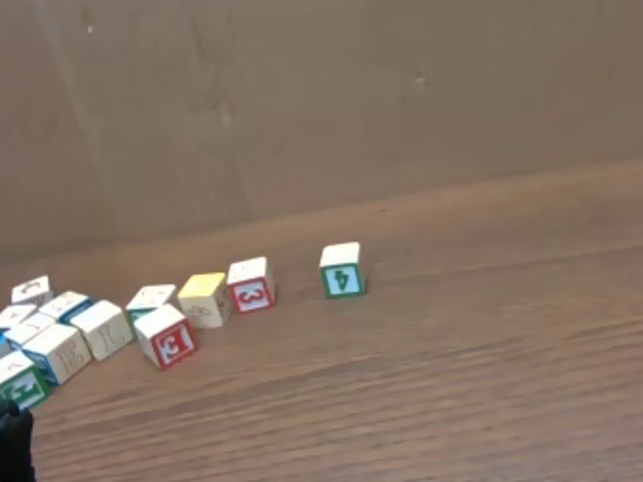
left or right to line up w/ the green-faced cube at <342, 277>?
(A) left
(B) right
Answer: (A)
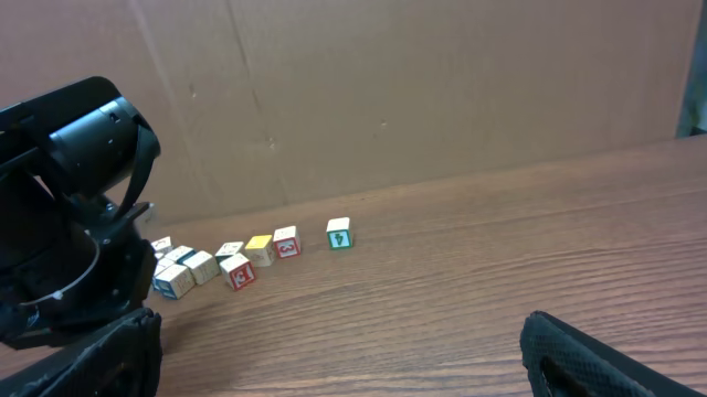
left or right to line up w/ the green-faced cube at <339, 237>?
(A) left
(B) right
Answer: (A)
